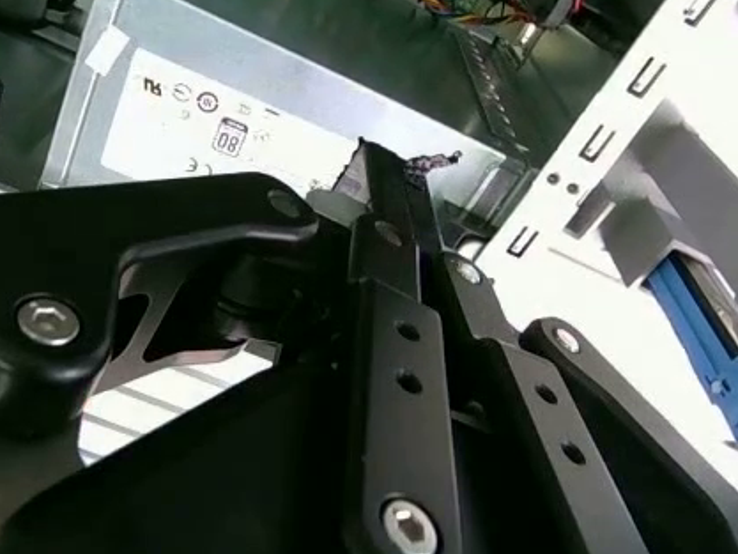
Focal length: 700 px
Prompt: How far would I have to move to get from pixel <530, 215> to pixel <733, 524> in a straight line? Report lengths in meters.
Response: 0.133 meters or so.

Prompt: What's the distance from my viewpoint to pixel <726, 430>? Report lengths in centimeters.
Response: 51.7 centimeters, roughly.

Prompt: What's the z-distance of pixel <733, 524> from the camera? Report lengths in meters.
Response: Roughly 0.090 meters from the viewpoint.

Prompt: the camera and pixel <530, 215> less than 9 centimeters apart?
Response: no

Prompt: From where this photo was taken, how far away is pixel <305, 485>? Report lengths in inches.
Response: About 2.9 inches from the camera.

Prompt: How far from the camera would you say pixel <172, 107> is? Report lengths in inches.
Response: Approximately 8.2 inches.

